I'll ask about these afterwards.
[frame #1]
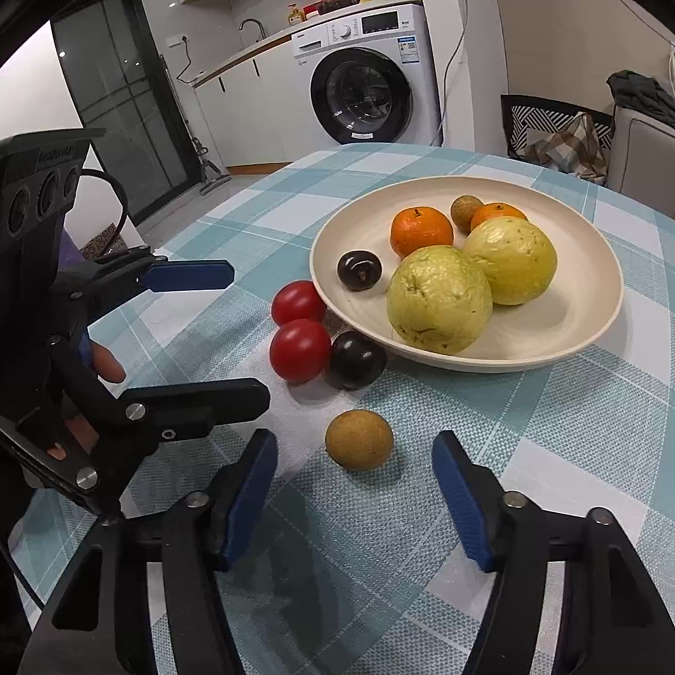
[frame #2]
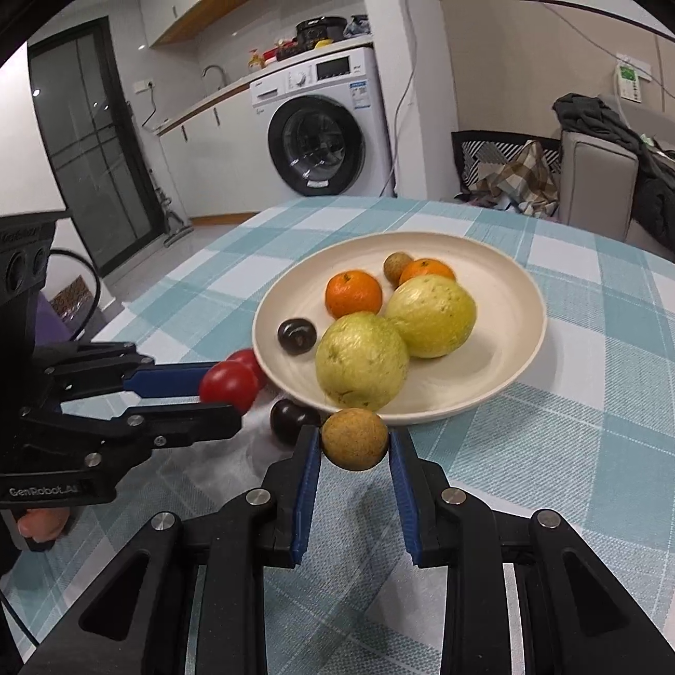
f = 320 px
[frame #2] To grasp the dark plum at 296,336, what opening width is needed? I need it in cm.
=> About 2.5 centimetres.
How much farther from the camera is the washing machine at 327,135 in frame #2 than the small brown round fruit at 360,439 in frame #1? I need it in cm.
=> 105.9 centimetres.
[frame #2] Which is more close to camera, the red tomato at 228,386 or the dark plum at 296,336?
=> The red tomato.
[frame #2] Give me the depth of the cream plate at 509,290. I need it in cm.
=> About 20.5 centimetres.
